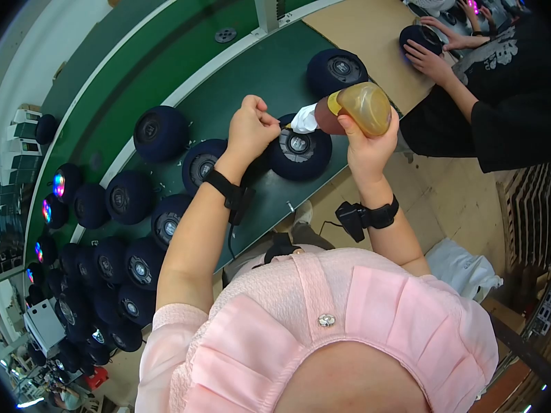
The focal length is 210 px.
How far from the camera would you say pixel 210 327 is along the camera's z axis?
0.493ft

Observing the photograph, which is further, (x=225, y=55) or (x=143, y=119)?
(x=225, y=55)

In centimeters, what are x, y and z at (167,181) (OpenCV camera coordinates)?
(-27.1, -6.3, 48.3)

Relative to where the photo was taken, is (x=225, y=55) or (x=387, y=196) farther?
(x=225, y=55)

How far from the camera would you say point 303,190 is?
47.5 centimetres

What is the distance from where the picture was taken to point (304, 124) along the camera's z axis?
306mm

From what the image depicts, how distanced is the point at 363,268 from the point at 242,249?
332 mm

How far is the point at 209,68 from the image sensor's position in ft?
1.448

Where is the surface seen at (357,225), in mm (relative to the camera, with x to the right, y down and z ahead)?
(133, 31, 325)

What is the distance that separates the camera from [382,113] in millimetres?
211

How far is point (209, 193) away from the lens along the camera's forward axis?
0.291 meters

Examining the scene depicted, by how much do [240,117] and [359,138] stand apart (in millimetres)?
180

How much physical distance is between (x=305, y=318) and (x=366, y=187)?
20.0 cm

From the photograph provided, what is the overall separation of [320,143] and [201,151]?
0.228 m

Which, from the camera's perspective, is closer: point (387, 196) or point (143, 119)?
point (387, 196)

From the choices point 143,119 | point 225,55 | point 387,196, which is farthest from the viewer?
point 225,55

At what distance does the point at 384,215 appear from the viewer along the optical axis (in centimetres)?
29.1

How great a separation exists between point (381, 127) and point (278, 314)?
0.761ft

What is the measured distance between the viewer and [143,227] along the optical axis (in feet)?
1.601

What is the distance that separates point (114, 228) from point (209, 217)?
45.3 centimetres

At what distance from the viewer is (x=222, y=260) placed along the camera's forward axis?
0.484 meters

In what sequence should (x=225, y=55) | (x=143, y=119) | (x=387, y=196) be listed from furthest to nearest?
1. (x=225, y=55)
2. (x=143, y=119)
3. (x=387, y=196)

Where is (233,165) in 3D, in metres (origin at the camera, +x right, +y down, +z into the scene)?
(-0.061, -0.060, 0.300)
